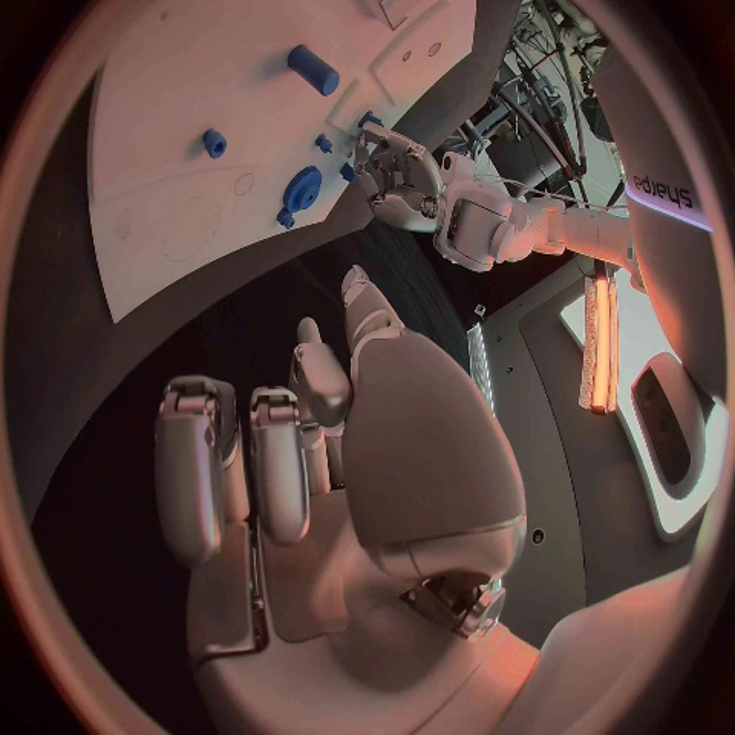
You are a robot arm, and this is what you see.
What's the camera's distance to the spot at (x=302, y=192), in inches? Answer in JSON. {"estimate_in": 8.9}
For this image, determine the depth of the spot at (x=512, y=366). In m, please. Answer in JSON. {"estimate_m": 1.735}
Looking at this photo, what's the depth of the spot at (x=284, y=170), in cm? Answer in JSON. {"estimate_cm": 18.5}
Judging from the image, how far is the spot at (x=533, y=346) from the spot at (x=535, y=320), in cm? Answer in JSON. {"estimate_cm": 35.2}
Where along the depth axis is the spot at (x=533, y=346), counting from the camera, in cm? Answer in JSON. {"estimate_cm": 163.9}
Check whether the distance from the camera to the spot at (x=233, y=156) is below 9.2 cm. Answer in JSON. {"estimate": false}
